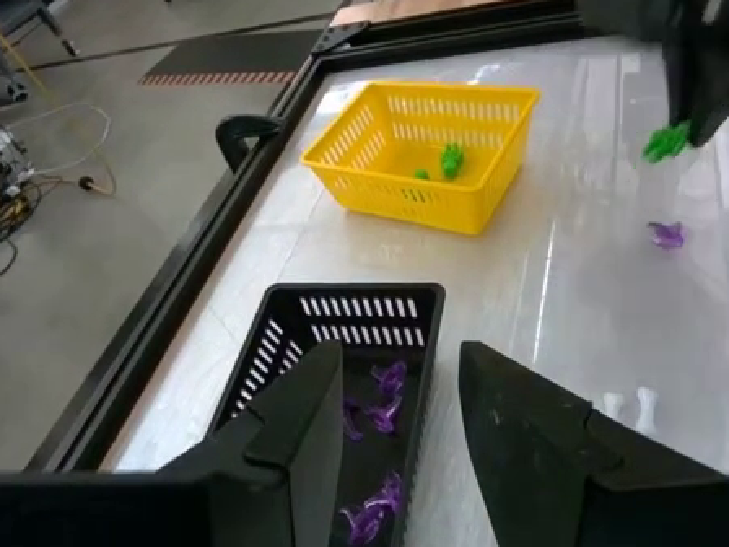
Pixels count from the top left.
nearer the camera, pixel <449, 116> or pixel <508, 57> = Pixel <449, 116>
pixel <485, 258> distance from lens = 0.365 meters
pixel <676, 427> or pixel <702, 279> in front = Pixel <676, 427>
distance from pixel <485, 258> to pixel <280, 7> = 3.368 meters
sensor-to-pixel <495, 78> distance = 0.504 meters
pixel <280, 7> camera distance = 3.243 meters
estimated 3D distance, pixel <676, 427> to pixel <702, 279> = 0.096 meters
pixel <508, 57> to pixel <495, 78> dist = 0.036 meters
